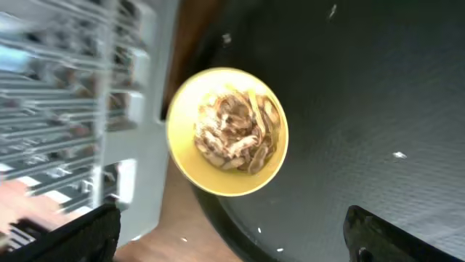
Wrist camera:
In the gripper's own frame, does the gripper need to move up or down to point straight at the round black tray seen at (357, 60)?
up

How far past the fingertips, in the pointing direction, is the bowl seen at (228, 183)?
roughly 12.7 cm

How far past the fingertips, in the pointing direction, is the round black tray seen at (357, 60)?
roughly 15.9 cm

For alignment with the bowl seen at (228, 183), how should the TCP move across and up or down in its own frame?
left: 0.3 cm; down: 7.9 cm

